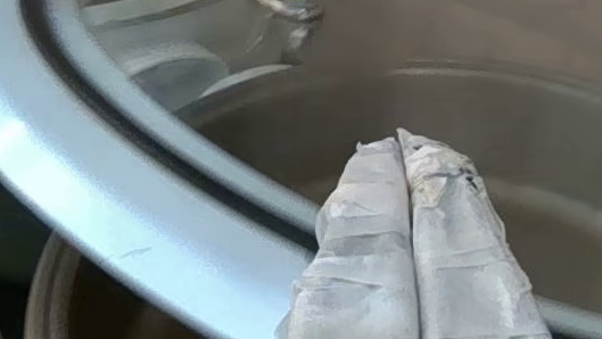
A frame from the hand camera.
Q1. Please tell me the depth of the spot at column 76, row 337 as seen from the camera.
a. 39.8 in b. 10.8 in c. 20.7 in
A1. b

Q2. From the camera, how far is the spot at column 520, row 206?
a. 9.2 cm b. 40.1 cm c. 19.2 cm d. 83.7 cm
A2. b

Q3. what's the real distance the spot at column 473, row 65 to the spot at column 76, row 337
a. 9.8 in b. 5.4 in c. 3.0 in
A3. a

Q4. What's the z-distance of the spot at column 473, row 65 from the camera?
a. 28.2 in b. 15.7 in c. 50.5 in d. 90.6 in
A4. b

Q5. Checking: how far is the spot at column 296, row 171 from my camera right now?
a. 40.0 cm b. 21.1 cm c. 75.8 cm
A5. a

